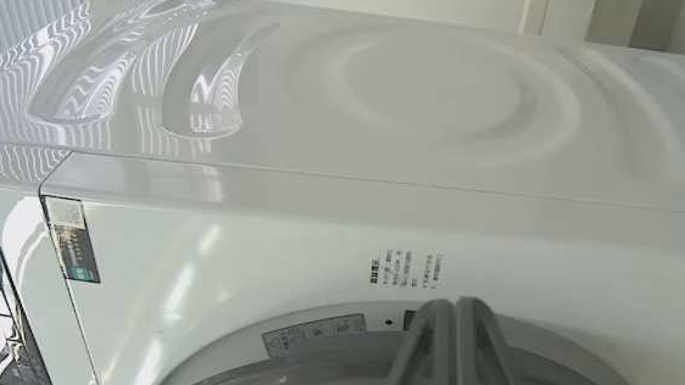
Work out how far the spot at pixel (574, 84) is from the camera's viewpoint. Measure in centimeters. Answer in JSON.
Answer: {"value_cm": 60.9}
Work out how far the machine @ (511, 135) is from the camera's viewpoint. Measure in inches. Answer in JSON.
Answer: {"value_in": 19.4}
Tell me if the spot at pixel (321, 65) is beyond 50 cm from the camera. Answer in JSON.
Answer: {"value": true}
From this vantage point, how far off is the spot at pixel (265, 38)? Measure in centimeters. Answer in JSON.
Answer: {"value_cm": 65.0}
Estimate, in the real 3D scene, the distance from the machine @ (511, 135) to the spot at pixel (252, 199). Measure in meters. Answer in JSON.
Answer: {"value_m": 0.225}
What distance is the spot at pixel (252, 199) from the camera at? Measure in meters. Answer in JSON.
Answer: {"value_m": 0.396}
